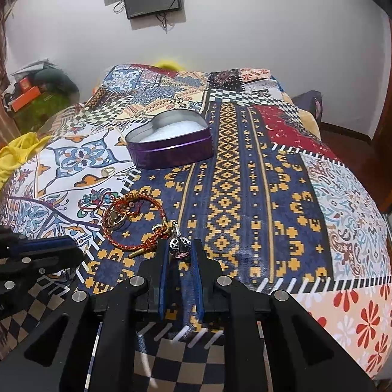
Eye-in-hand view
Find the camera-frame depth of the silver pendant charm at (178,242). I'd say 12.6 cm.
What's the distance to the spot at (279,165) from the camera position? Approximately 18.1 cm.
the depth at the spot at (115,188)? Its depth is about 18.9 cm.
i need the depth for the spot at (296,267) I'd say 10.9 cm.
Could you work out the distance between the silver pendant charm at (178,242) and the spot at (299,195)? Estimated: 11.4 cm.
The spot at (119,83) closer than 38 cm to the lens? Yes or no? No
